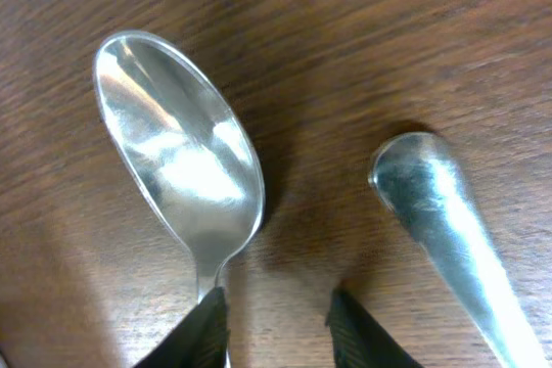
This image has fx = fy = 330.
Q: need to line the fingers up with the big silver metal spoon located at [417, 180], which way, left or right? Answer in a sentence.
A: Measured against the claw, the big silver metal spoon located at [417, 180] lies right.
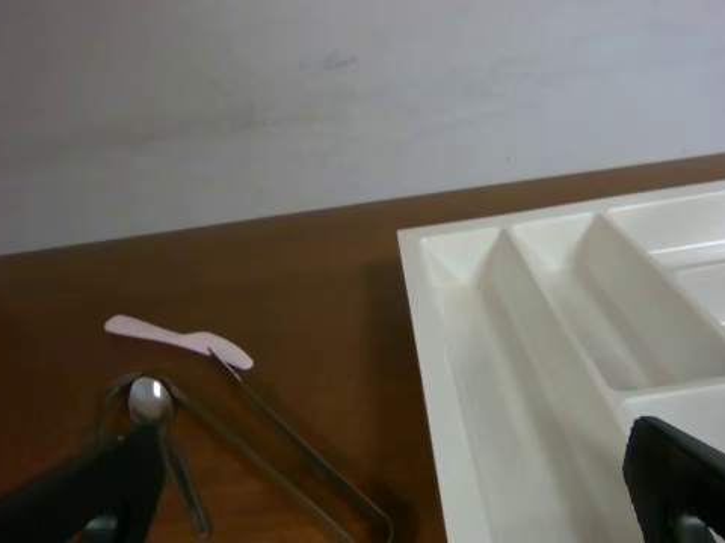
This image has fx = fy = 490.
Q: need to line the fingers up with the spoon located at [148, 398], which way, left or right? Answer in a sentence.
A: Measured against the claw, the spoon located at [148, 398] lies left.
